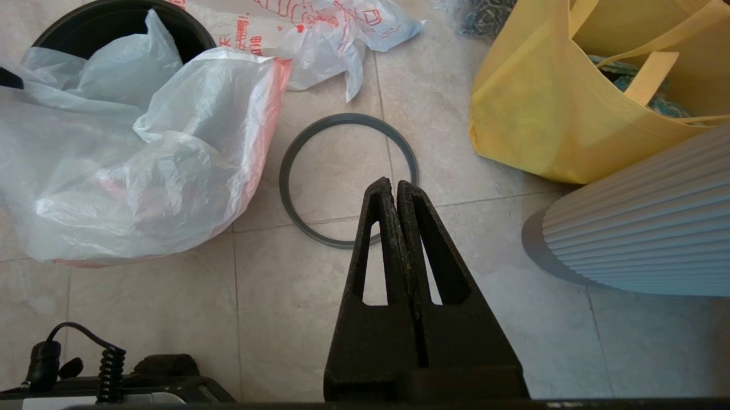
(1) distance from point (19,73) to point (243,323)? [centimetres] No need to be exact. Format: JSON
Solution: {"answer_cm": 46}
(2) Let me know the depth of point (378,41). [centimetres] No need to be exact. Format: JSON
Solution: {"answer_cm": 69}
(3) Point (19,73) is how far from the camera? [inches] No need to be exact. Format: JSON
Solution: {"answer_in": 17}
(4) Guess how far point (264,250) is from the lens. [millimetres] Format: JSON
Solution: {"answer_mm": 665}
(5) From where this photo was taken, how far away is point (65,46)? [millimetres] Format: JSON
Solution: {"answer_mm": 465}
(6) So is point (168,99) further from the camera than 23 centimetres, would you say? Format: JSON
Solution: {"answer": true}
